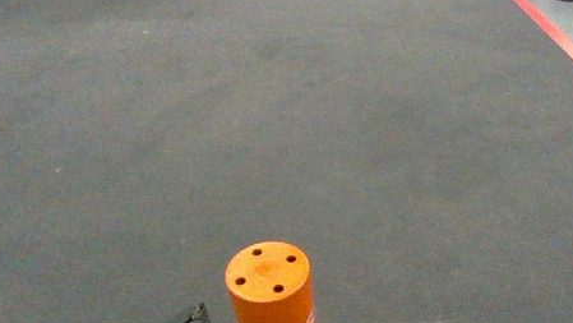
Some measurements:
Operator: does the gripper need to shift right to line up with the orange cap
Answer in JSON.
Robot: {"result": false}
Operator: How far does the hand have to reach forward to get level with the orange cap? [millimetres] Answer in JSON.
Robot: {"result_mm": 122}
